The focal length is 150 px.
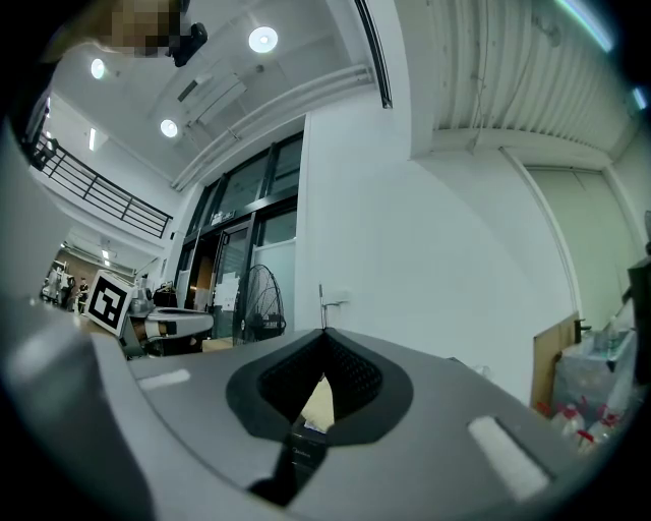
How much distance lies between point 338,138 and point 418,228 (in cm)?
153.5

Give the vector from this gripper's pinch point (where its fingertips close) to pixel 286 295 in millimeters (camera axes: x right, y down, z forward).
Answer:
(-403, 384, 1455)

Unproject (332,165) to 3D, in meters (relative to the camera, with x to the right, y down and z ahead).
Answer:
(0.073, -0.963, 1.536)

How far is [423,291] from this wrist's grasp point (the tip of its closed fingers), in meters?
1.000

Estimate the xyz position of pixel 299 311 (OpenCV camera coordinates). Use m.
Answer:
(-0.196, 0.440, 1.119)

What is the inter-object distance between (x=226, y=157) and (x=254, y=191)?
5.776 ft

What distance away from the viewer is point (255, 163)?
3058 mm

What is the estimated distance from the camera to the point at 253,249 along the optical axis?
6.565 feet

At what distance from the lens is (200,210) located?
3.445 meters

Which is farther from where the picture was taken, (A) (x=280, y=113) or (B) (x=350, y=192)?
(A) (x=280, y=113)

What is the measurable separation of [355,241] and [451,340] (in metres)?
0.926

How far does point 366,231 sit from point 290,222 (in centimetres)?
122.1

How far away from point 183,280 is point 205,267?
780 millimetres

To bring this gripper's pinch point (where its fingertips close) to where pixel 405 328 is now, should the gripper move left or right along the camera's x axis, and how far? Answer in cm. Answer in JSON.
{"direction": "right", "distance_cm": 50.1}

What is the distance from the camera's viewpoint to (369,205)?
3.971 ft

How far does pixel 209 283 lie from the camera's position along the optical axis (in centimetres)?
248.8

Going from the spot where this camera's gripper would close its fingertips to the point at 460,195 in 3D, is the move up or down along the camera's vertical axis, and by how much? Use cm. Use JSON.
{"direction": "up", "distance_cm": 51.4}

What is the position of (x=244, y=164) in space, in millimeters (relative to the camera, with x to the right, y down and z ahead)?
(-1979, -2202, 3215)

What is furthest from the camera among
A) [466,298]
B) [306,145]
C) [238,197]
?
[238,197]

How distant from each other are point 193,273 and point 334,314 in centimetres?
290.2

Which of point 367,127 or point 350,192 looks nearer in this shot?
point 350,192

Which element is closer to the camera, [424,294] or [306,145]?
[424,294]

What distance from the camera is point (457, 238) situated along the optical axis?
875mm

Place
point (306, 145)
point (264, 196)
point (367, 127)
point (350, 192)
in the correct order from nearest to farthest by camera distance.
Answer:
1. point (350, 192)
2. point (367, 127)
3. point (306, 145)
4. point (264, 196)

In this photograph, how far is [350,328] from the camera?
957mm

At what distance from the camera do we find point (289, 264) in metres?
1.712

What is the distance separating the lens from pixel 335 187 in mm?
1408
